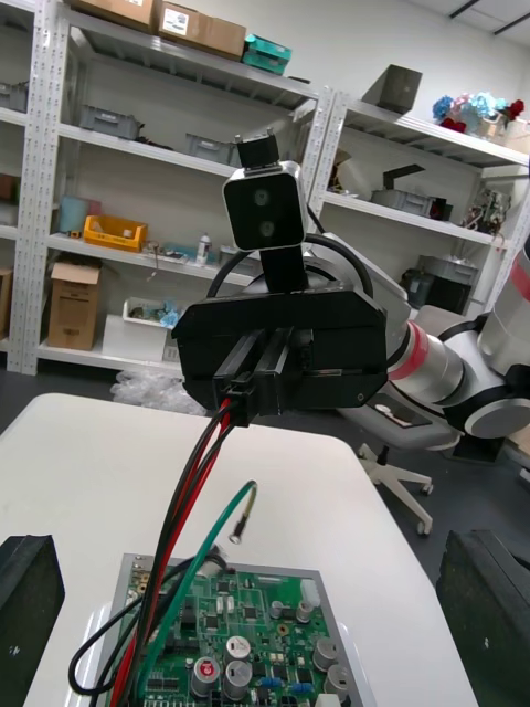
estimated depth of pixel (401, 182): 3.15 m
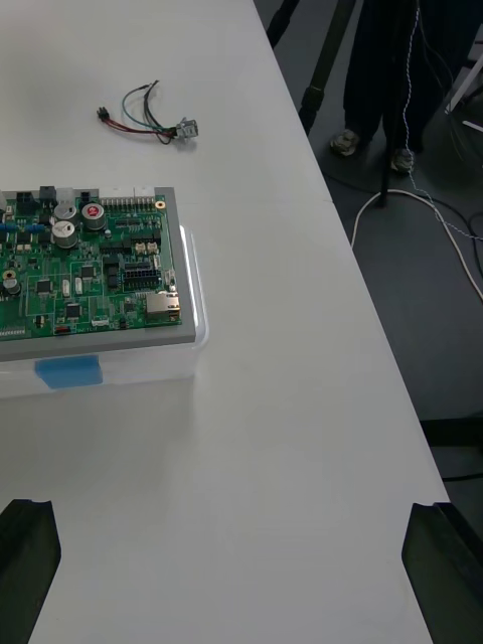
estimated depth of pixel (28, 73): 0.66 m
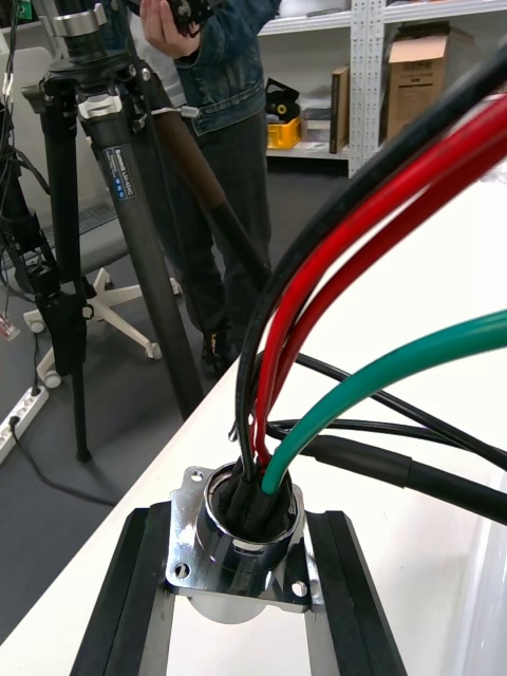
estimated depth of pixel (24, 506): 1.15 m
